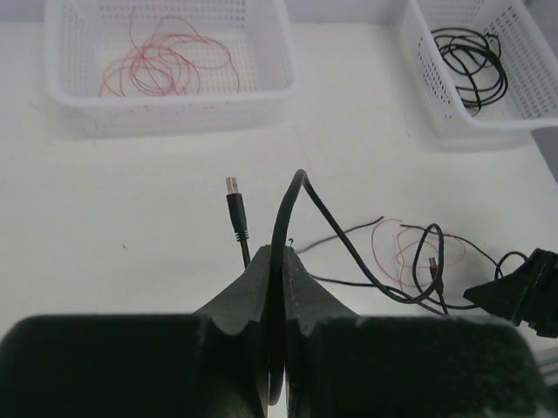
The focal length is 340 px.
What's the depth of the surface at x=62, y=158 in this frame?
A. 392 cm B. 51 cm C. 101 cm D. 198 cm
B.
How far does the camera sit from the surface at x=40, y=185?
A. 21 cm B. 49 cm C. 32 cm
B.
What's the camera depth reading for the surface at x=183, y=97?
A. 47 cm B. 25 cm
A.
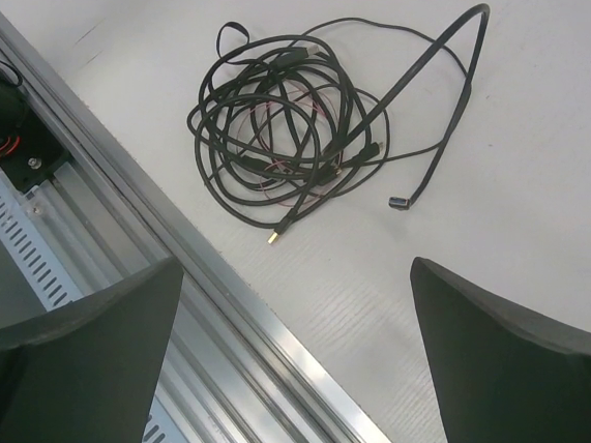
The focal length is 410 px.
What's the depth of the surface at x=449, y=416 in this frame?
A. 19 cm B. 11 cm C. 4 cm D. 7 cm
B.
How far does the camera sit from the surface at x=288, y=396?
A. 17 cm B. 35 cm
B.
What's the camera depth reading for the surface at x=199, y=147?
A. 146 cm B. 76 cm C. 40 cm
C.
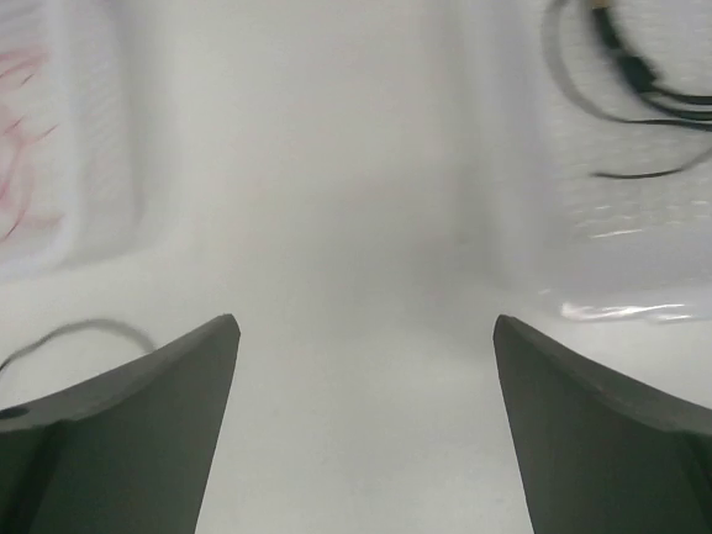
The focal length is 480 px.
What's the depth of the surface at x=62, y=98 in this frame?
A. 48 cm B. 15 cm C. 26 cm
A.
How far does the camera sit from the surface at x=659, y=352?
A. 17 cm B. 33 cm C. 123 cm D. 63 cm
B.
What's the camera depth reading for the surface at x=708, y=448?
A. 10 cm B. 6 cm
B.
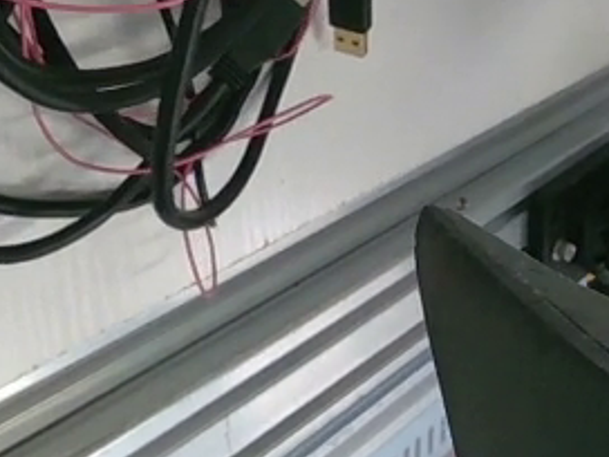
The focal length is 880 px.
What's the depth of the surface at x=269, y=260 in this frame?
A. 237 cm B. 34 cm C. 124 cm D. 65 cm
B.
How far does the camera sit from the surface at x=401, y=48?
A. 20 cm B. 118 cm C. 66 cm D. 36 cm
D.
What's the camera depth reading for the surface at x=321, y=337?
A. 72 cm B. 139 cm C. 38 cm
C.
